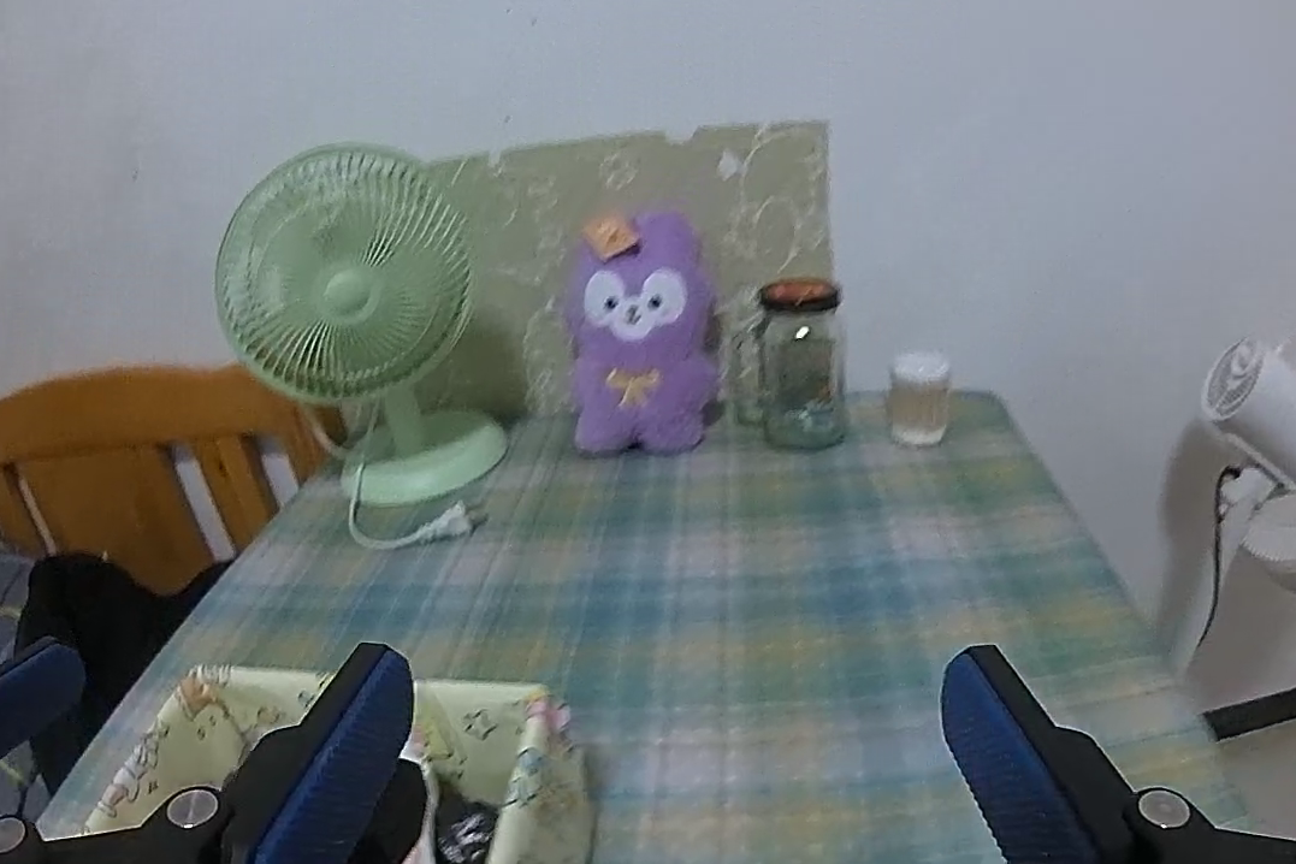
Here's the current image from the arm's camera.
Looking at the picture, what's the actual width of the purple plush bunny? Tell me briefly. Probably around 12 cm.
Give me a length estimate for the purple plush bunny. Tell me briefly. My estimate is 22 cm.
